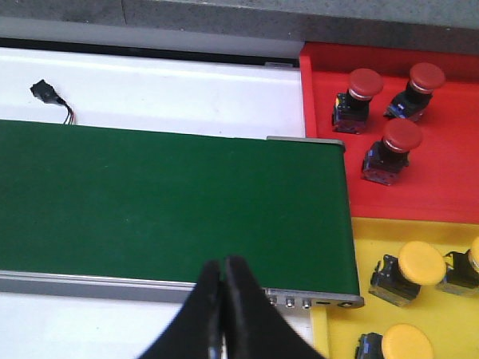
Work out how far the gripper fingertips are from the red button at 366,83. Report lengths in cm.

Distance is 36.5 cm.

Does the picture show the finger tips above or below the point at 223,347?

In the picture, the finger tips are above the point at 223,347.

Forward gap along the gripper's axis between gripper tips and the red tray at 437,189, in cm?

31.1 cm in the pointing direction.

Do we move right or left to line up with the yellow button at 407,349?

Right, as far as I can tell.

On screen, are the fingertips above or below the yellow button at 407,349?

In the picture, the fingertips are above the yellow button at 407,349.

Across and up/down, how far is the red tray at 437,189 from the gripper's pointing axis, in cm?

It's 24.2 cm right and 9.2 cm down in the gripper's frame.

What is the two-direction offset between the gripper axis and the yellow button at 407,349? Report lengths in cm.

It's 13.2 cm right and 14.1 cm down.

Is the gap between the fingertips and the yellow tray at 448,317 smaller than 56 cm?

Yes

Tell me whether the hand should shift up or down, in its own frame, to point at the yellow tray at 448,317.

It's down.

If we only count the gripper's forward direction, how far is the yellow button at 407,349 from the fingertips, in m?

About 0.124 m, forward only.

